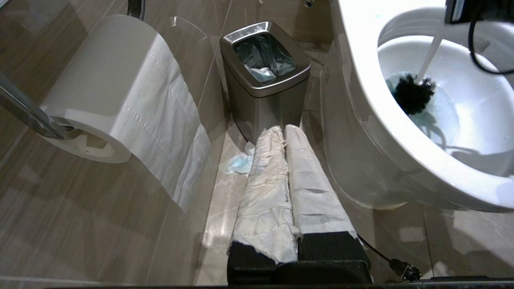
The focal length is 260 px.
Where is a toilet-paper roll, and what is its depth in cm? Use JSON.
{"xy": [120, 96], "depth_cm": 18.4}
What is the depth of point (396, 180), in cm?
46.3
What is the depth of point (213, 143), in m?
0.76
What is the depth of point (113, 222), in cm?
33.8
